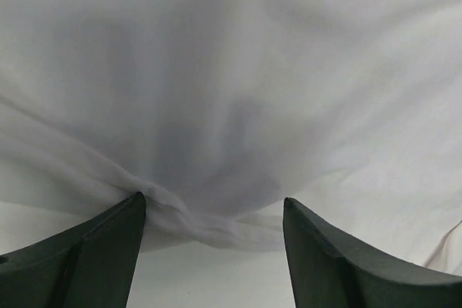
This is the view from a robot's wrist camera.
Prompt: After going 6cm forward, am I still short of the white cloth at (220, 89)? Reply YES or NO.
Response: NO

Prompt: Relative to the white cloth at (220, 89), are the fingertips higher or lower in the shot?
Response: lower

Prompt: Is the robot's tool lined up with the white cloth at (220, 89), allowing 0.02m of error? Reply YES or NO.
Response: NO

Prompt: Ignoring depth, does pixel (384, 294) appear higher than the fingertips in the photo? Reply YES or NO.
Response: NO

